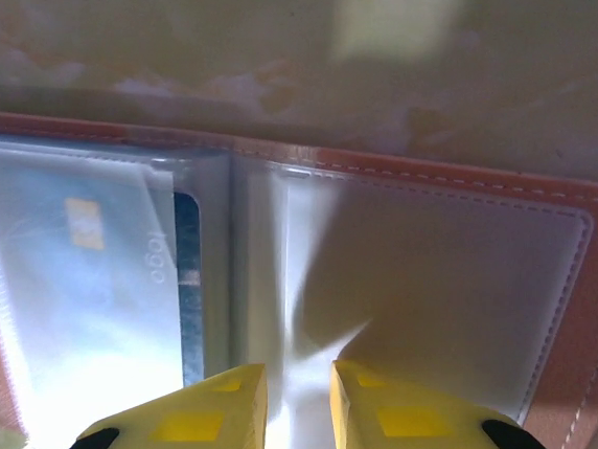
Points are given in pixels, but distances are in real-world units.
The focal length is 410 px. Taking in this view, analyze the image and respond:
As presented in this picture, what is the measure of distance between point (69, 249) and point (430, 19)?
0.281ft

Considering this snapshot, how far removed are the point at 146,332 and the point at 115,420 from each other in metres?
0.025

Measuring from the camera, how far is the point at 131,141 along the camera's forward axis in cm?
8.9

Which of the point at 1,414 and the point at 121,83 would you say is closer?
the point at 121,83

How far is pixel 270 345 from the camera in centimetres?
10.0

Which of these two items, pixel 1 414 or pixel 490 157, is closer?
pixel 490 157

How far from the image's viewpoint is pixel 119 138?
0.091 m

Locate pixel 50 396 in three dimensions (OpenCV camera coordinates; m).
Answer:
(-0.068, 0.047, 0.109)

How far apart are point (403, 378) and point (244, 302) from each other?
0.040 meters

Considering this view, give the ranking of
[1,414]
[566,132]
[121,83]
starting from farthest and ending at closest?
[1,414], [121,83], [566,132]

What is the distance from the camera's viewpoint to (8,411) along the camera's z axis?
149 mm

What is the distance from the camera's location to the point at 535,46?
64 mm

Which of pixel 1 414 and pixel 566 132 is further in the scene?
pixel 1 414

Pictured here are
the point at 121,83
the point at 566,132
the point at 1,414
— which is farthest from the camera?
the point at 1,414

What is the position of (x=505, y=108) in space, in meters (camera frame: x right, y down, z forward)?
(0.035, -0.020, 0.068)

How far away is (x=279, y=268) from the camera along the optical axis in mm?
92

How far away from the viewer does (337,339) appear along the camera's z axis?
0.094m

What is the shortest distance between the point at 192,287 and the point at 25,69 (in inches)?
2.65

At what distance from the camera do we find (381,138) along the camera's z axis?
0.076 m

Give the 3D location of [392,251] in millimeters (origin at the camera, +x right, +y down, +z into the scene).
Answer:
(19, 5, 83)

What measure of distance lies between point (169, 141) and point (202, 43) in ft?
0.071

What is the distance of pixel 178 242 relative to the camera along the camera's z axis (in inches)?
3.12
